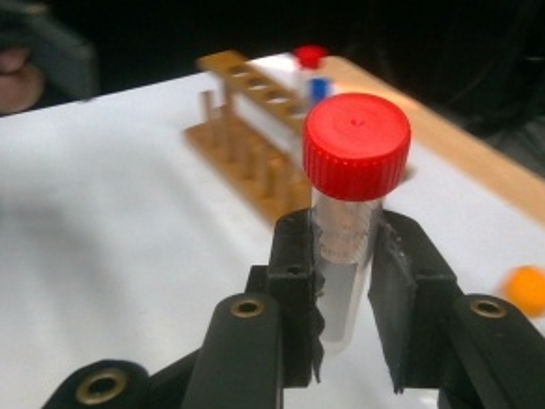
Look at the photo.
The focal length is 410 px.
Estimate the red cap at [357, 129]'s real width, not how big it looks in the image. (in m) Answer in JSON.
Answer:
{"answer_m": 0.016}
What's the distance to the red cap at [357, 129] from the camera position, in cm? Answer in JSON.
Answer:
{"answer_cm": 6.3}
